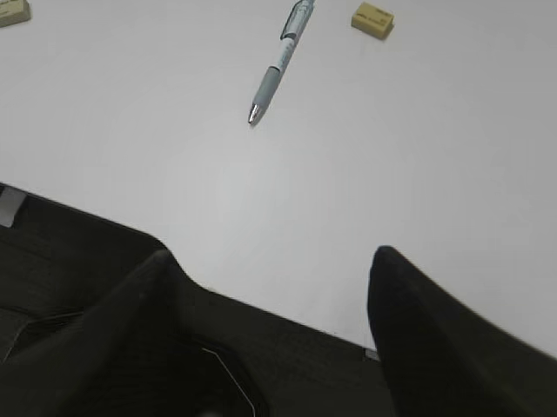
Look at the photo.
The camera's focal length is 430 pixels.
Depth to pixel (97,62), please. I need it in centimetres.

37.9 cm.

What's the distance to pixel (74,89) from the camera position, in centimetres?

36.9 cm.

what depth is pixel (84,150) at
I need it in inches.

13.7 in.

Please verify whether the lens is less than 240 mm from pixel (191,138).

No.

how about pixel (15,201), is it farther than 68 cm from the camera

Yes.

